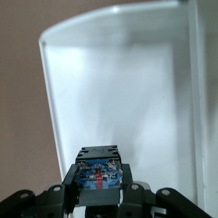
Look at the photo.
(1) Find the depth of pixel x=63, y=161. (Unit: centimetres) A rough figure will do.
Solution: ~26 centimetres
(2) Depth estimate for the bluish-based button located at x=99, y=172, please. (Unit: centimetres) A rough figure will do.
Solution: ~13 centimetres
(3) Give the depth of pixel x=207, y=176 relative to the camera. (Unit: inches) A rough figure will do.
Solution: ~9 inches
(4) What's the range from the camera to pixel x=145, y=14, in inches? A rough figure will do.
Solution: ~8 inches
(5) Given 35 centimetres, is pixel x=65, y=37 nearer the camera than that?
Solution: Yes
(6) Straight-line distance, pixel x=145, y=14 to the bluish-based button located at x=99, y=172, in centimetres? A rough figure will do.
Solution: ~19 centimetres
